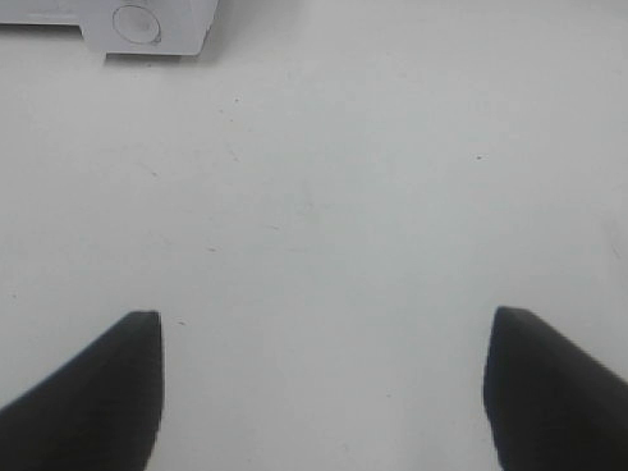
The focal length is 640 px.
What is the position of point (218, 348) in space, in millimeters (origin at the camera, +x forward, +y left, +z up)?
(384, 56, -66)

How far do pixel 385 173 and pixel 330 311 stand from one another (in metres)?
0.12

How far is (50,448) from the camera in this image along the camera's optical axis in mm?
76

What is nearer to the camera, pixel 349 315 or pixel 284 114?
pixel 349 315

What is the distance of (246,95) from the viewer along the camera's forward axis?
1.676ft

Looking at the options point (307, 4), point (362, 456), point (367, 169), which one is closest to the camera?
point (362, 456)

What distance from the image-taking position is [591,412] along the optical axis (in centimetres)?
8.3

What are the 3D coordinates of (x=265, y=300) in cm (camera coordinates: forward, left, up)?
(40.1, 3.0, -4.0)

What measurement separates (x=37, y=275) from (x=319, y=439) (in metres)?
0.21

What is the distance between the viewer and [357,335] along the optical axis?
1.265 ft

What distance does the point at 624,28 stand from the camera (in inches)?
21.89

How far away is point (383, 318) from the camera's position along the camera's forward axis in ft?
1.29

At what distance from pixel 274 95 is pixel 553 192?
226mm

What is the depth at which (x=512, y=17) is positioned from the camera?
0.57m

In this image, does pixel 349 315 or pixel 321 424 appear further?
pixel 349 315

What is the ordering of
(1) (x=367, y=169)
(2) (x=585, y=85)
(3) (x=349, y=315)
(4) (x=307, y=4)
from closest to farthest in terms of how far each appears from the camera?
1. (3) (x=349, y=315)
2. (1) (x=367, y=169)
3. (2) (x=585, y=85)
4. (4) (x=307, y=4)

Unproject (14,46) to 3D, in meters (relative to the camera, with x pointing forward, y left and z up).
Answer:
(0.550, 0.257, 0.163)

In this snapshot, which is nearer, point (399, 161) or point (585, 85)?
point (399, 161)

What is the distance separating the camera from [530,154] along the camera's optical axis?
1.539 feet

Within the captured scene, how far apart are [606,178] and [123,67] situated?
390 millimetres

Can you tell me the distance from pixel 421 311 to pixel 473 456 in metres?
0.09

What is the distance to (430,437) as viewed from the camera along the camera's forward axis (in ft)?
1.15

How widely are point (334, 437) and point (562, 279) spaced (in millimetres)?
175
